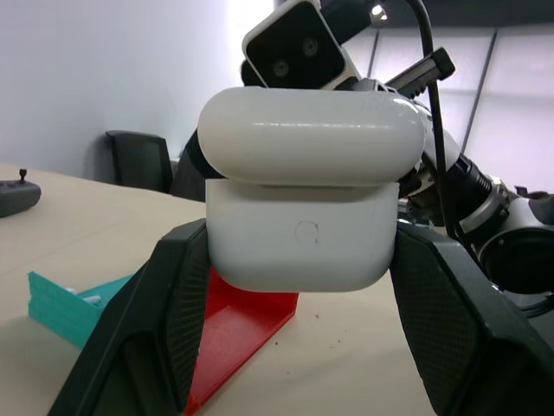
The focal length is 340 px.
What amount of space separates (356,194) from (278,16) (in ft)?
0.395

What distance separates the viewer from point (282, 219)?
8.6 cm

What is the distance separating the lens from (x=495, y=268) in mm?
283

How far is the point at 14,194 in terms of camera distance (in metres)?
0.473

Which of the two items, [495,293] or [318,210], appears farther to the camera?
[318,210]

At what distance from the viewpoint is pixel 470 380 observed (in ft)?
0.200

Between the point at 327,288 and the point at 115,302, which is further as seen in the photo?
the point at 327,288

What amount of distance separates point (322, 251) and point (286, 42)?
0.413ft

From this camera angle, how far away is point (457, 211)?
281mm

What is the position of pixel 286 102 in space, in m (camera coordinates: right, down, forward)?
(0.003, -0.024, 0.077)

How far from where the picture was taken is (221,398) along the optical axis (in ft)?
0.726

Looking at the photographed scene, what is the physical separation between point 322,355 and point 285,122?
0.263m

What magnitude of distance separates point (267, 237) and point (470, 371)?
50 mm

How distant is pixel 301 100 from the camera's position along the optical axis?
78 millimetres

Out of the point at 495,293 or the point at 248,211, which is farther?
the point at 248,211

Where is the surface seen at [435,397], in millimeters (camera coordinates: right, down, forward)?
(33, 39, 69)

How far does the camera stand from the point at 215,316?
1.004 ft

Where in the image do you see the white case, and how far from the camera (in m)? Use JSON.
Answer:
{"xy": [303, 234], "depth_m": 0.086}
